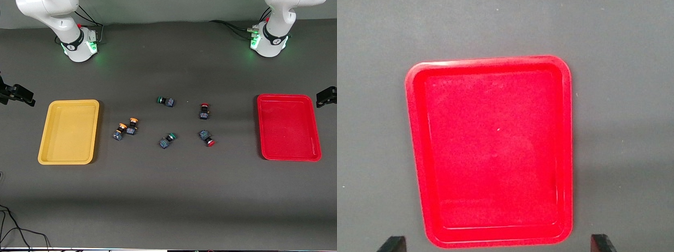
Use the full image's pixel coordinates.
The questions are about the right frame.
Please determine how far apart the spot at (596, 39) and the empty red tray at (492, 150) are. Measure in millimeters. -> ~254mm
Say the depth of the empty red tray at (492, 150). Measure in millimeters. -> ~552mm
What's the range from the camera to the spot at (672, 18)? Measure in millimeters. -> ~498mm
